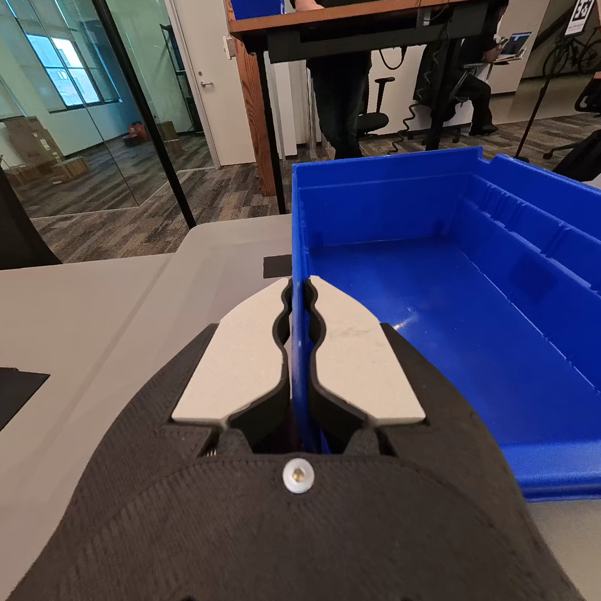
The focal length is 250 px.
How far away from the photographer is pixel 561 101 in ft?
12.901

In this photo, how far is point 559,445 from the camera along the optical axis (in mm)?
96

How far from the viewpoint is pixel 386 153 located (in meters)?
3.337

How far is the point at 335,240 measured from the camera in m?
0.338

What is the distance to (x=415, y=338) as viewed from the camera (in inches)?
8.54

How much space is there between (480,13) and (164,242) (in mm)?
2187

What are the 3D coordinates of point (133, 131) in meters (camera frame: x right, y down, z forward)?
(-3.093, -3.128, 4.670)

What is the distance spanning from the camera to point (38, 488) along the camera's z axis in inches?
6.46

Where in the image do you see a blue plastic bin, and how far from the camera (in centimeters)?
(455, 201), 30.3 centimeters

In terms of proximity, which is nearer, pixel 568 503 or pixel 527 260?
pixel 568 503

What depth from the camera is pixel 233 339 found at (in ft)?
0.282

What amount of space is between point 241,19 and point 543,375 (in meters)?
1.521

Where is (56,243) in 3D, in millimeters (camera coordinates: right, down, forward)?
(-2128, -501, 2199)

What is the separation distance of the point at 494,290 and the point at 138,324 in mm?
367

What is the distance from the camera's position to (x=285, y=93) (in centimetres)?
301.7

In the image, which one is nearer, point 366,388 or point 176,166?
point 366,388

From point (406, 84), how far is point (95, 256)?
426.9cm

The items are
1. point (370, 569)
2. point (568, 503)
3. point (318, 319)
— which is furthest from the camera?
point (568, 503)

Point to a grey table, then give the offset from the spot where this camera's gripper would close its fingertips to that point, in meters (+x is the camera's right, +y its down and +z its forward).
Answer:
(97, 309), offset (-0.297, 0.023, 0.227)
